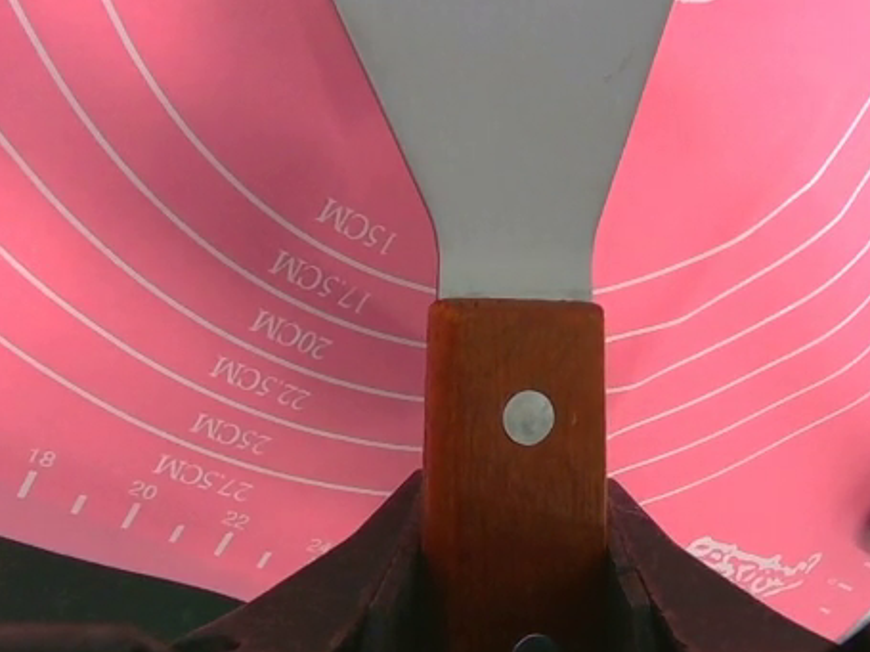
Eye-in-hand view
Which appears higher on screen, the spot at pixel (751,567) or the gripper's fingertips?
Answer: The gripper's fingertips.
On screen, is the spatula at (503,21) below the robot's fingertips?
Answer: Nope.
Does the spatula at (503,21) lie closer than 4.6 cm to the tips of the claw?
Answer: Nope.
